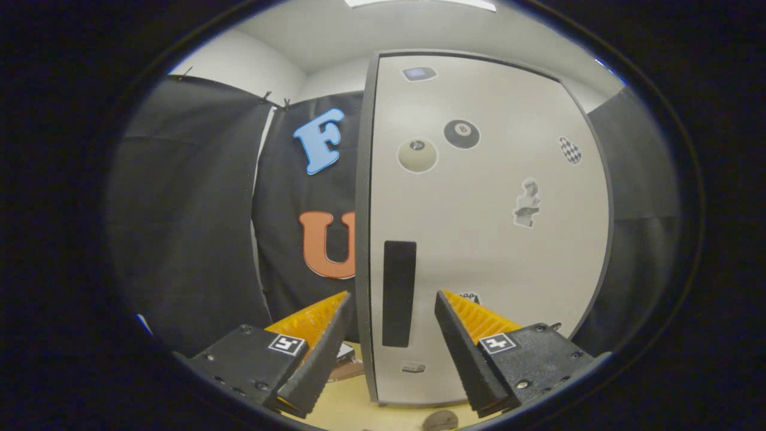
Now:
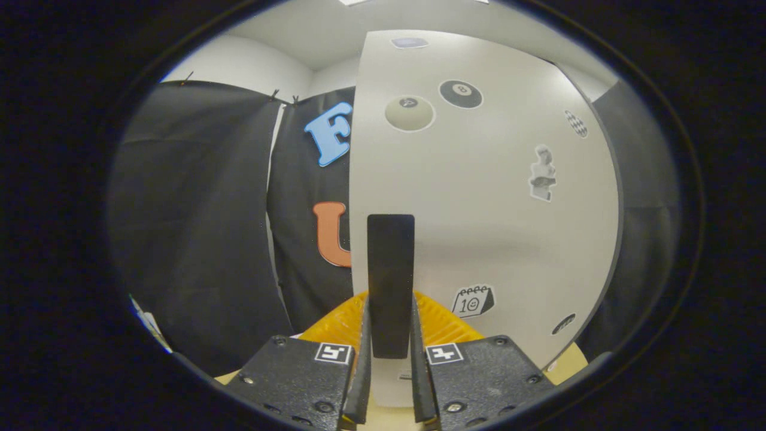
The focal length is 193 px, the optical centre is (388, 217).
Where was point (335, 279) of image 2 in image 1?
[321, 290]
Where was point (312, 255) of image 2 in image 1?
[298, 264]
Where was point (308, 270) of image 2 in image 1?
[293, 280]
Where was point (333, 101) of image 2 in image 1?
[325, 107]
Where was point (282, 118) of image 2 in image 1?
[271, 121]
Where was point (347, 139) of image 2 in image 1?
[336, 149]
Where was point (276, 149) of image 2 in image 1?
[263, 154]
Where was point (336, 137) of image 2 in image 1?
[325, 144]
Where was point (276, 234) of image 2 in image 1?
[261, 242]
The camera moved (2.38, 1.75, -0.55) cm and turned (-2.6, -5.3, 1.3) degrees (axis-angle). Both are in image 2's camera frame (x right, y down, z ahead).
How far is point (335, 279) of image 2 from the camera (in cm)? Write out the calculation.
In image 1: (321, 290)
Lens distortion: too large to triangulate
Depth by eye ≈ 89.3 cm
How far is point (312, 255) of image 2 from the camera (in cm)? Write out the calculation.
In image 1: (298, 264)
Lens distortion: too large to triangulate
Depth by eye ≈ 92.5 cm
